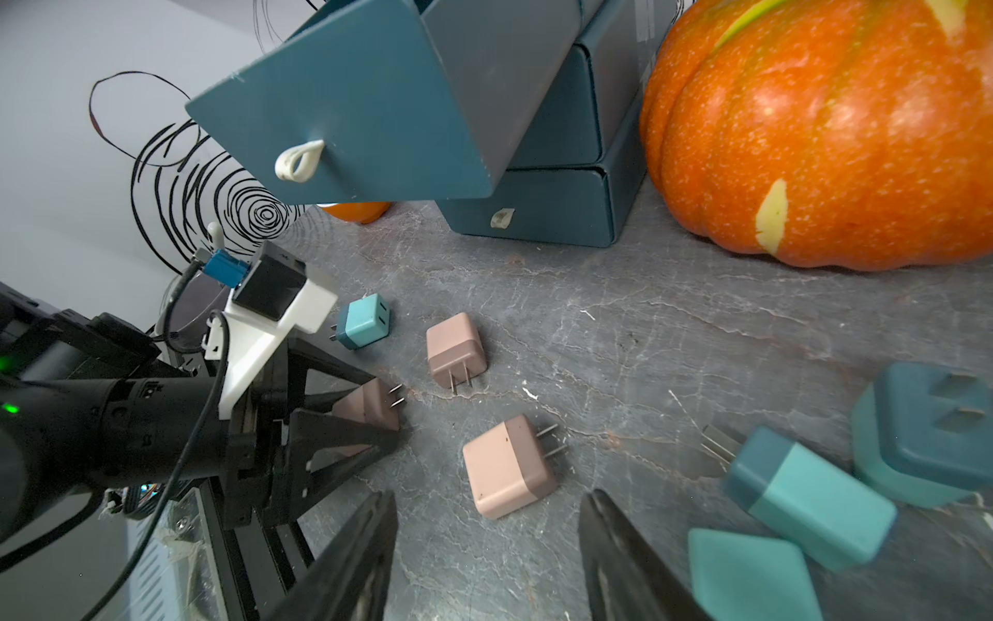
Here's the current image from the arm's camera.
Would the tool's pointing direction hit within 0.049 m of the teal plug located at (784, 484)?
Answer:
Nope.
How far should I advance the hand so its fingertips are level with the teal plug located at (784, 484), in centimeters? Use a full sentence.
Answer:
The teal plug located at (784, 484) lies ahead of the gripper tips, along the gripper axis, by 3.3 cm.
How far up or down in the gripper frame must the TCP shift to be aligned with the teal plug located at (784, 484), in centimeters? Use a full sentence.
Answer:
The up/down move of the end effector in its own frame that lines it up with the teal plug located at (784, 484) is 3.2 cm down.
